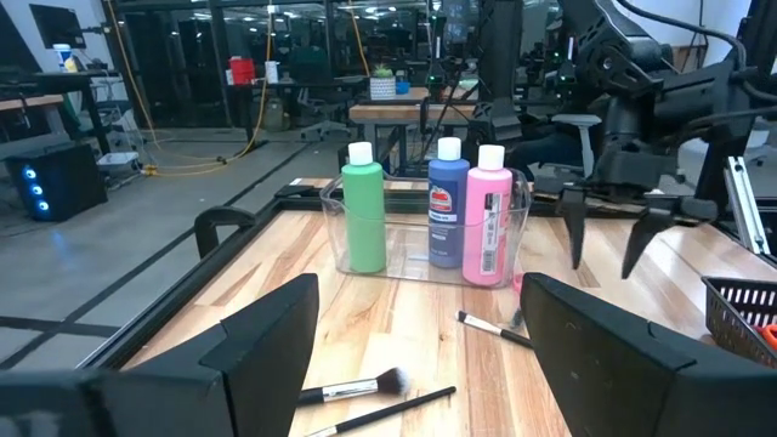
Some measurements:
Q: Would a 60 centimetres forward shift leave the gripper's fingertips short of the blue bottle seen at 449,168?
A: no
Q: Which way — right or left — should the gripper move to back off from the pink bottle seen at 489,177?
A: left
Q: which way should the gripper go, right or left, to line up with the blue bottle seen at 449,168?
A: right
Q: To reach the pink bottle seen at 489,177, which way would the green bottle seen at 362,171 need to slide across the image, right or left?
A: right
